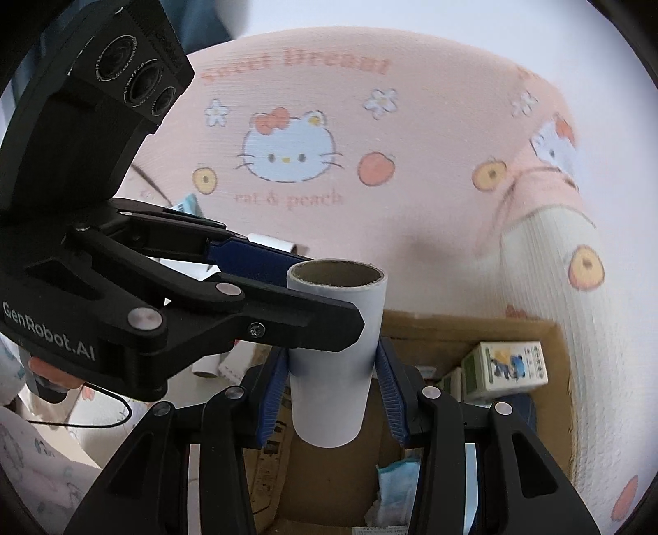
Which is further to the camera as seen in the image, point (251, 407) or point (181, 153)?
point (181, 153)

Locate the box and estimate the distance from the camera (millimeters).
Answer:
(472, 324), 216 millimeters

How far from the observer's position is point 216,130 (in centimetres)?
40.7

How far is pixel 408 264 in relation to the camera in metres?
0.443

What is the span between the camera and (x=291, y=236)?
1.707ft

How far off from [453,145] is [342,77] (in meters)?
0.224

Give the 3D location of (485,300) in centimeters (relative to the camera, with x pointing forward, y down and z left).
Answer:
(39.4, 3.8, -28.0)

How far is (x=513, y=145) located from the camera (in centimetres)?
31.8

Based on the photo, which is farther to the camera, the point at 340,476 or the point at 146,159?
the point at 146,159

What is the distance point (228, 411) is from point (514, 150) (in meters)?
0.525

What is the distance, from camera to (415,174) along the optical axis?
0.417 meters

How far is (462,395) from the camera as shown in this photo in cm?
22.3

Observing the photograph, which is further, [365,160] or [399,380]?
[365,160]

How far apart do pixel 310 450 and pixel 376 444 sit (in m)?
0.094

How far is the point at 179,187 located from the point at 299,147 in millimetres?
323

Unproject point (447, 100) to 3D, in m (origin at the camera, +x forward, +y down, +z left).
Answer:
(0.309, -0.297, -0.194)

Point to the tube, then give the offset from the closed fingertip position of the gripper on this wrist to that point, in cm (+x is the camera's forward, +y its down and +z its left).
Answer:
(329,403), offset (-1.2, 2.7, 0.2)

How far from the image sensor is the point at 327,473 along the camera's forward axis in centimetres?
27.8

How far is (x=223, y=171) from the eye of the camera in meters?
0.465
